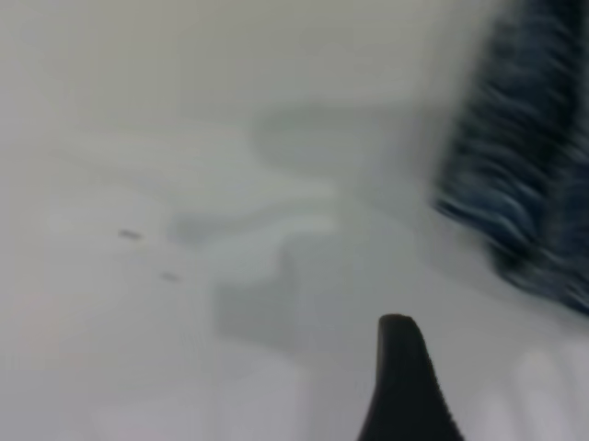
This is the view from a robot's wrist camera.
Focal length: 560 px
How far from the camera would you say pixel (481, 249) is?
22.2 centimetres
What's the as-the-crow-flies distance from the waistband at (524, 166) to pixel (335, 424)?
12.3 centimetres
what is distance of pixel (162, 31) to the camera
23.8 centimetres
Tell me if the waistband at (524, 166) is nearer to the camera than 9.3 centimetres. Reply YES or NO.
NO
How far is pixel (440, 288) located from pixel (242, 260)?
7.9 centimetres
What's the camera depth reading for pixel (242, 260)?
22.6 centimetres
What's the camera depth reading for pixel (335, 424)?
21.6 centimetres
